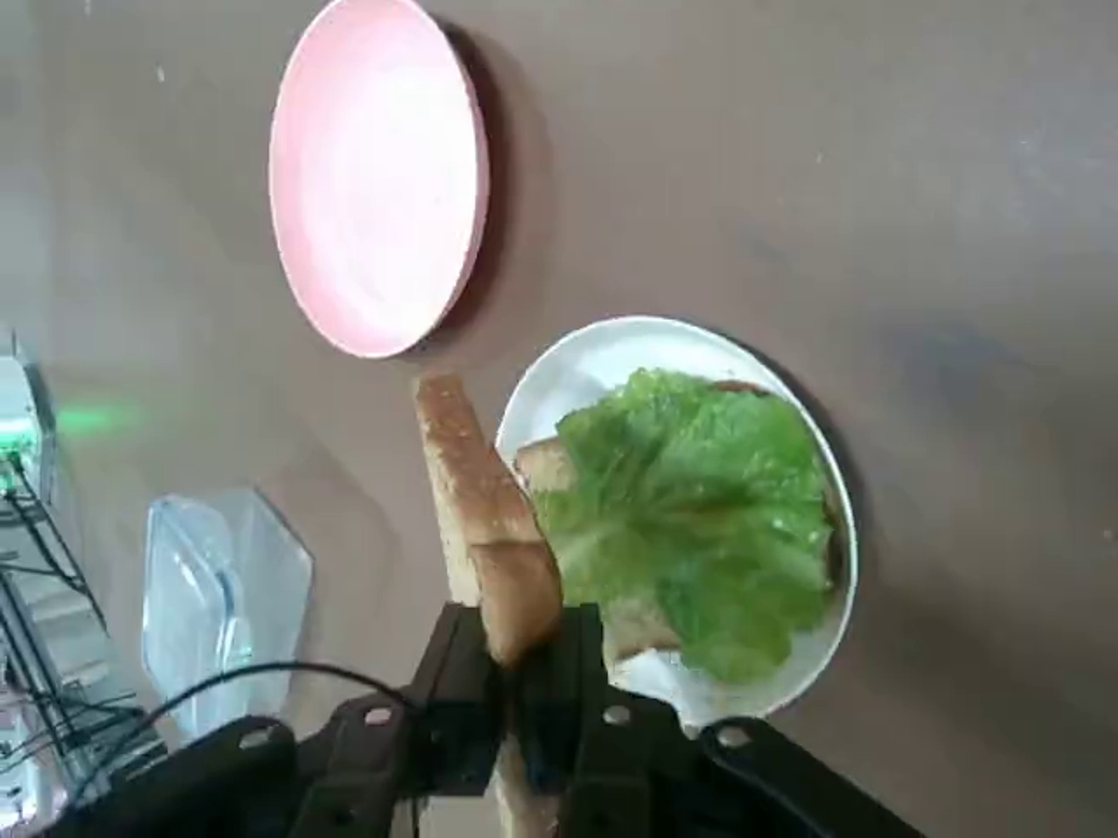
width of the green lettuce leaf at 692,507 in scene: 10.9 cm.
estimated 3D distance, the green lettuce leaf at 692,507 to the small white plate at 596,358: 9.2 cm.
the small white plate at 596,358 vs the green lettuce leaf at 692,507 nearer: The green lettuce leaf.
